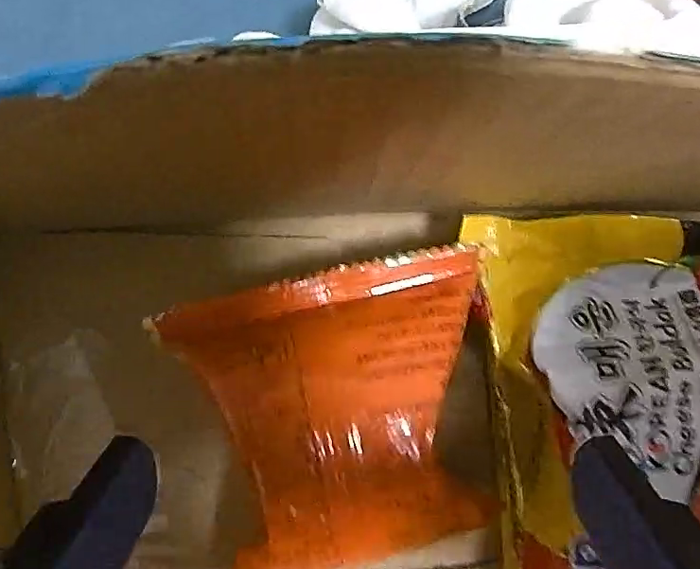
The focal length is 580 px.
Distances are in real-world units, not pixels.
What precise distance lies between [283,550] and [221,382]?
4.9 cm

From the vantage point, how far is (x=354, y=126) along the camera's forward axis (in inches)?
3.30

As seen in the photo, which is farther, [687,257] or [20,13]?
[20,13]

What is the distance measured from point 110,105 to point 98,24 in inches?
20.38

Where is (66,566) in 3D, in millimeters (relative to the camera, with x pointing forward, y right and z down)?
(72, -42, 42)

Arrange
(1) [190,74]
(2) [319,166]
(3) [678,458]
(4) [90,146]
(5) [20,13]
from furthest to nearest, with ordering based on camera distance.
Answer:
(5) [20,13] → (3) [678,458] → (2) [319,166] → (4) [90,146] → (1) [190,74]

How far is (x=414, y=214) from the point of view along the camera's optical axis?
0.516 feet

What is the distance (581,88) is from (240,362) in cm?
9.6

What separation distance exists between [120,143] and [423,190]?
0.228ft

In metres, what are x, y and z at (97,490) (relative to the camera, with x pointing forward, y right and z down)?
(0.087, -0.043, 0.035)

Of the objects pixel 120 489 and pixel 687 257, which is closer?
pixel 120 489

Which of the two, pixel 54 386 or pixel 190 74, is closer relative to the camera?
pixel 190 74

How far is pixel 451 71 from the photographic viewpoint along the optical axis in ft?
0.21

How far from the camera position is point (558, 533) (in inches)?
5.41

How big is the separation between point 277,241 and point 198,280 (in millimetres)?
24

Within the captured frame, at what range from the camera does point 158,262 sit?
0.505 ft

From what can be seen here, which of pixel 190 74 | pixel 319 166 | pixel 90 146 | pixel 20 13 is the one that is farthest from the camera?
pixel 20 13

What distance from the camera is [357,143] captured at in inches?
3.62

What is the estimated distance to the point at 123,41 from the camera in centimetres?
48.5

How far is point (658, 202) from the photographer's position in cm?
14.5

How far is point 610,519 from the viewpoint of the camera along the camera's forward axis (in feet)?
0.29

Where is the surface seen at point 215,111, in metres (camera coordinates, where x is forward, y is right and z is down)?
(0.074, -0.018, -0.023)

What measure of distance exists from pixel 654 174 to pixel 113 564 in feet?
0.43
